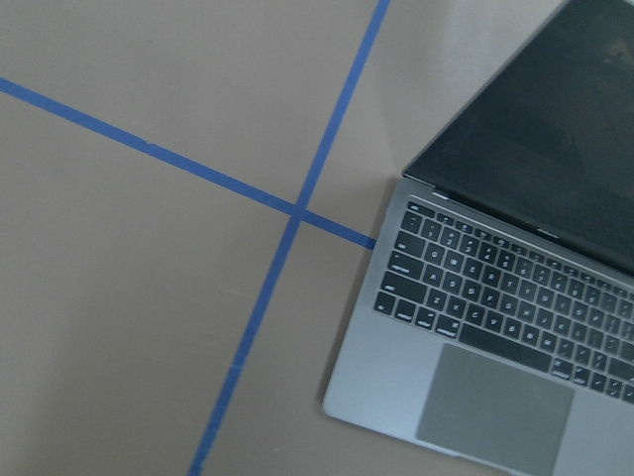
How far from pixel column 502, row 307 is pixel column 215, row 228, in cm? around 26.1 cm
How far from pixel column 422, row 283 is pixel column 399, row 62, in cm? around 19.9 cm
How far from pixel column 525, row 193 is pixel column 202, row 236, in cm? around 26.8 cm
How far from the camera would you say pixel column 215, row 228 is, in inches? around 14.8 in
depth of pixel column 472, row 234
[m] around 0.411 m
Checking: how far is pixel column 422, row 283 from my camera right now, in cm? around 39.9 cm
